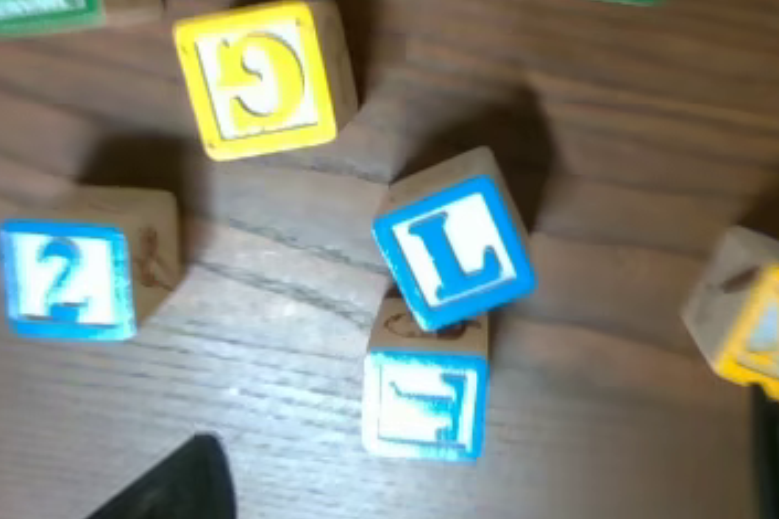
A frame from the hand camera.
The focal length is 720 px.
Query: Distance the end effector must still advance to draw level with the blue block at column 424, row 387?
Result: I'd say 7.0 cm.
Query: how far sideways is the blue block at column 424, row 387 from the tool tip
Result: 1.1 cm left to line up with the blue block at column 424, row 387.
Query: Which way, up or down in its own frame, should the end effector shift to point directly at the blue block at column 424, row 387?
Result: In the gripper's frame, pointing straight at the blue block at column 424, row 387 requires the gripper to move down.
